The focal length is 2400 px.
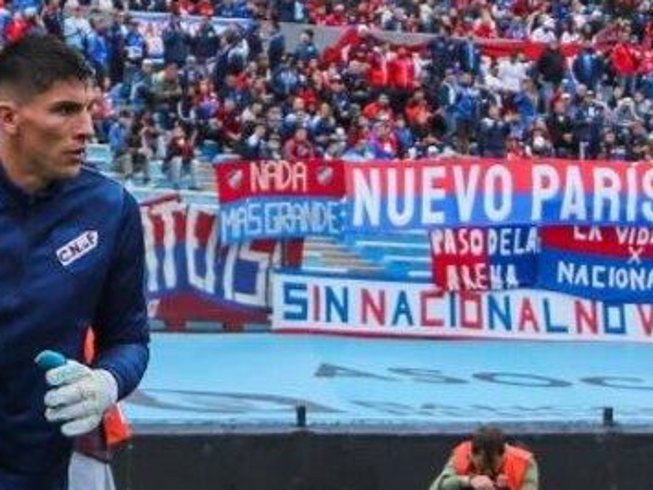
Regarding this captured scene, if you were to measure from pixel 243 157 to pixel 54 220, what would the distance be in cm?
2256

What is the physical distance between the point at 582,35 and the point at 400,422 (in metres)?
16.5

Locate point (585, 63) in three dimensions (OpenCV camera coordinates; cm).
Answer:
(376, -263, 3547)

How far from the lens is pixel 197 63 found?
32.1 m

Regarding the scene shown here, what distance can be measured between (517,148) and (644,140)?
219 cm

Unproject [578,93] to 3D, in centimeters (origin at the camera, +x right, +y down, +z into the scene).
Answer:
(351, -211, 3399)

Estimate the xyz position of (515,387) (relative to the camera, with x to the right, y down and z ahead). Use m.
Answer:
(1.89, 1.43, 24.18)

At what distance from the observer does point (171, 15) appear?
3362 cm

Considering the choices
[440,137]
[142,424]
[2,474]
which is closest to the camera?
[2,474]

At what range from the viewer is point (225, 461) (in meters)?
21.6

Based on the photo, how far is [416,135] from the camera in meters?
32.2

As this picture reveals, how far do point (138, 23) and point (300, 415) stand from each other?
1174 centimetres

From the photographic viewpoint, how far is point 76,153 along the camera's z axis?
591 centimetres

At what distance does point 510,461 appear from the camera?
1535cm

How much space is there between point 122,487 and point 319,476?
182 cm

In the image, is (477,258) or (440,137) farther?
(440,137)

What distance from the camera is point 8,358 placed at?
5.78m

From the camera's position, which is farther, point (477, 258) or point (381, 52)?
point (381, 52)

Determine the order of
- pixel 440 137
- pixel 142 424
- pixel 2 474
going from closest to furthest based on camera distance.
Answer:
pixel 2 474 → pixel 142 424 → pixel 440 137

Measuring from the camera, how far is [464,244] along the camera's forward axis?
24.9 metres

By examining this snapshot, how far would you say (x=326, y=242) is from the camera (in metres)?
24.4

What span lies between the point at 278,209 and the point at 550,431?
387 cm

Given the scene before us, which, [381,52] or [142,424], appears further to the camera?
[381,52]
